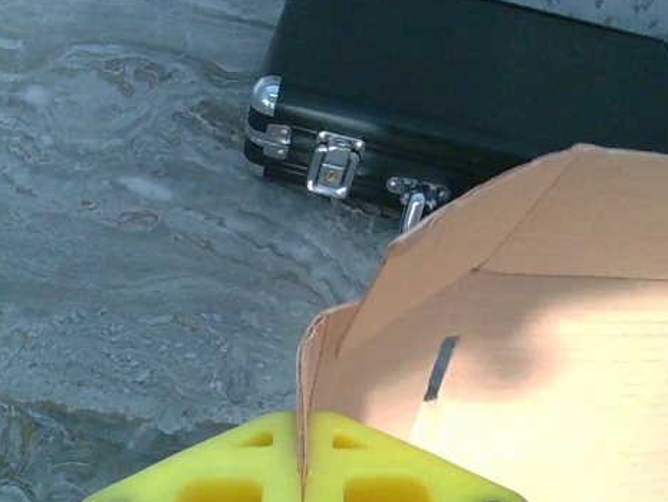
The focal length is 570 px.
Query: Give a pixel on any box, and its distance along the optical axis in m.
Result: x=601, y=377, 0.159 metres
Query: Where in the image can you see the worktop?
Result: x=40, y=176
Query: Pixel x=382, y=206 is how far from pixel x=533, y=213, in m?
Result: Roughly 0.222 metres
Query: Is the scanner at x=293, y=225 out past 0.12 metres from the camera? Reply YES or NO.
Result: Scanner not found
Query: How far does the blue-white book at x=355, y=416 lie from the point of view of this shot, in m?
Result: No blue-white book in this image
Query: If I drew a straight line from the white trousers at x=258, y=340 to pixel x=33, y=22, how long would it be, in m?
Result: Not found
